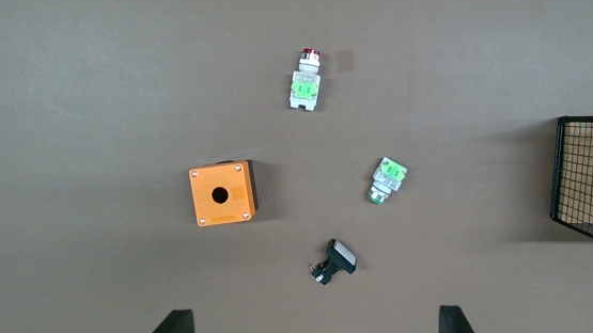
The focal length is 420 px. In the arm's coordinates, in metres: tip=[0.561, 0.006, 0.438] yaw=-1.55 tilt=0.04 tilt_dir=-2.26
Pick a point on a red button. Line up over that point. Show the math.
Red button: at (306, 81)
Where the gripper would land: (330, 169)
Offset right in the picture ≈ -0.030 m
Offset up in the picture ≈ 0.126 m
Picture right, in the arm's axes = (cos(yaw), sin(yaw)) = (cos(-1.55), sin(-1.55)) = (0.021, -1.000)
Picture up, in the arm's axes = (-sin(yaw), cos(yaw)) = (1.000, 0.021)
Move = offset right × picture right + offset up × picture up = -0.030 × (0.021, -1.000) + 0.126 × (1.000, 0.021) = (0.125, 0.033) m
New position = tip + move = (0.561, 0.006) + (0.125, 0.033) = (0.686, 0.039) m
Distance to move = √(0.125² + 0.033²) = 0.129 m
Lined up before moving (within 0.02 m)? 0.129 ≥ 0.02, so no
